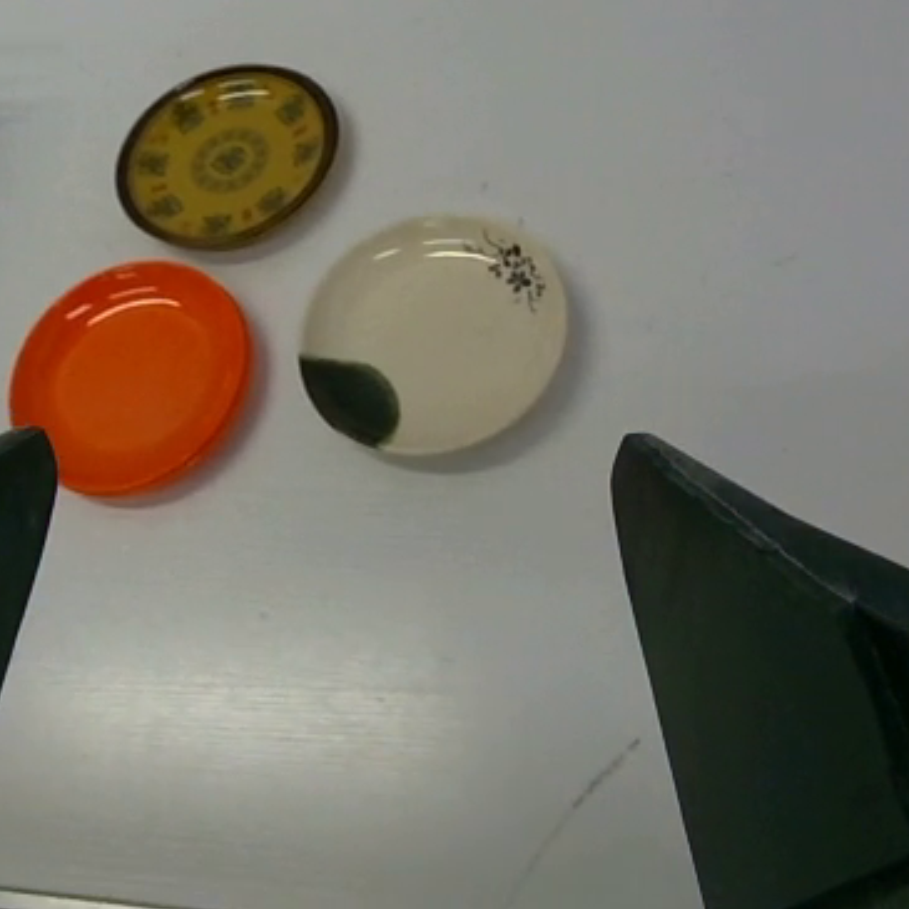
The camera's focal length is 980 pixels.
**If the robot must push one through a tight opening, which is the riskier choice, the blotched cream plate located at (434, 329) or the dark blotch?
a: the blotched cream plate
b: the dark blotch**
a: the blotched cream plate

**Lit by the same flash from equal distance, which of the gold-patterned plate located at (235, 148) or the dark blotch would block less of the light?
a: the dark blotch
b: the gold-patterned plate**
a: the dark blotch

